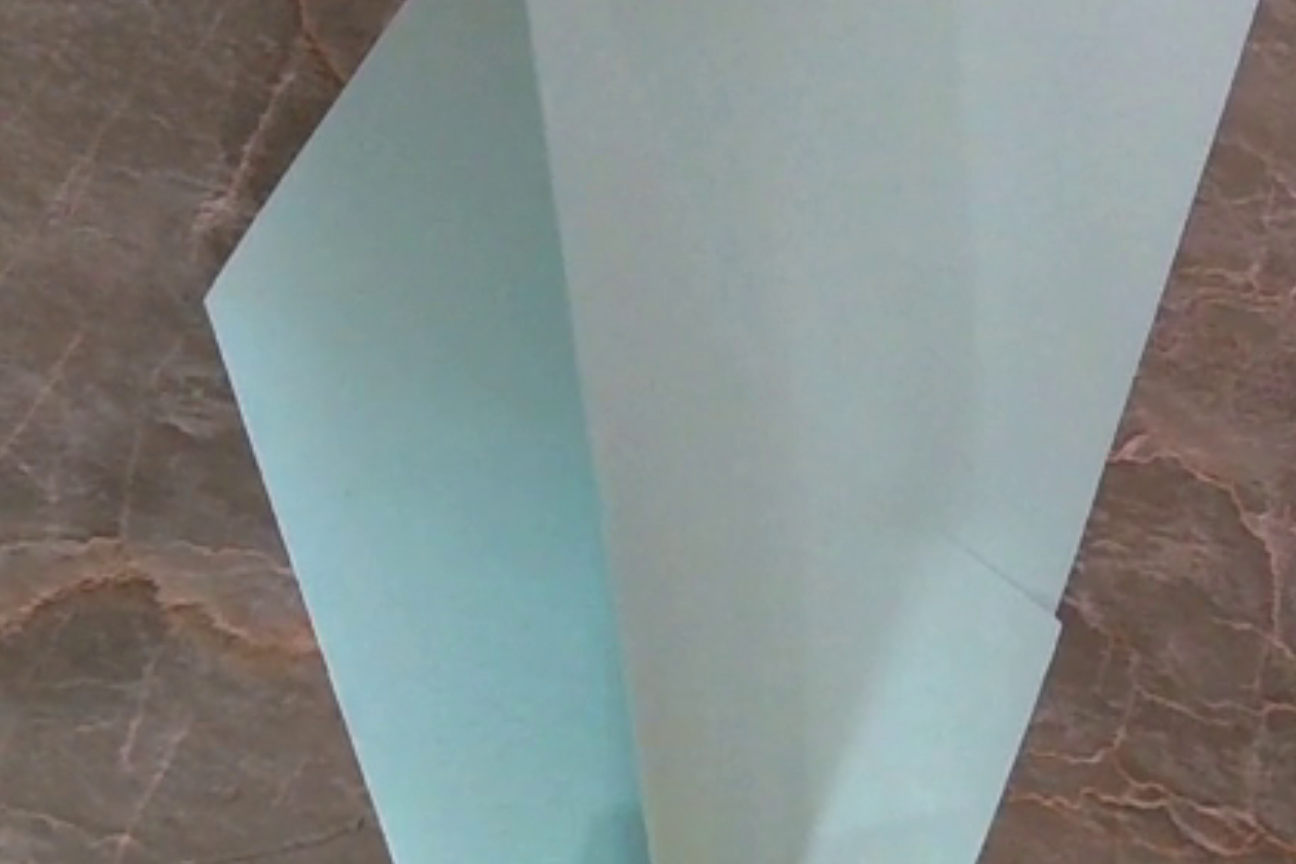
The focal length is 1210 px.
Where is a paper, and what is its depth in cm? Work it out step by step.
Location: (871, 54)
Endpoints: (218, 303), (1066, 570)
Span in the image = √((1066 - 218)² + (570 - 303)²) = 889 px
Actual span ≈ 9.5 cm
Depth = focal length × actual span / span in the image = 1210 × 9.5 / 889 = 12.9 cm
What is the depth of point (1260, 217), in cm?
14.2
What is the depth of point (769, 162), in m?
0.14
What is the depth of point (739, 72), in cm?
14.2
